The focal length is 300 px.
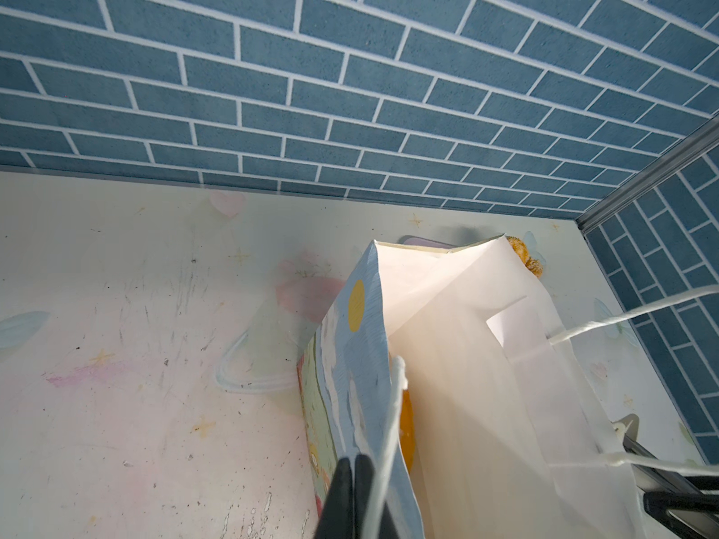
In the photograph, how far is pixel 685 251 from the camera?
636 mm

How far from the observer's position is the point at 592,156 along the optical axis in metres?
0.618

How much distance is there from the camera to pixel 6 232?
37.3cm

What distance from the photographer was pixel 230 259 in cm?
44.0

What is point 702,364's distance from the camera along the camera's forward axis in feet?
1.960

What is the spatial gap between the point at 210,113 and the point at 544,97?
1.581 ft

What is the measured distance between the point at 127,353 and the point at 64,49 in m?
0.312

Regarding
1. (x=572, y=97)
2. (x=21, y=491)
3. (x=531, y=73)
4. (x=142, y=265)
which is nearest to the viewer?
(x=21, y=491)

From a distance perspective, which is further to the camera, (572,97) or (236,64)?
(572,97)

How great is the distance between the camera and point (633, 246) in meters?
0.714

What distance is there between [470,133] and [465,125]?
0.064ft

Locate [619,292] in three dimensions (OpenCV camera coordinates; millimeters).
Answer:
(619, 54, 735)

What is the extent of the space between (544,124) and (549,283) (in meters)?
0.297

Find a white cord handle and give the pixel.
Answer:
(387,443)

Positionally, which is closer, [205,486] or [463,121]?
[205,486]

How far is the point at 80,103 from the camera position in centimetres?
37.4

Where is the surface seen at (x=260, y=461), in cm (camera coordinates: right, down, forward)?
(-11.4, 20.7, 33.1)

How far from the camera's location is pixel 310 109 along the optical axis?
428mm
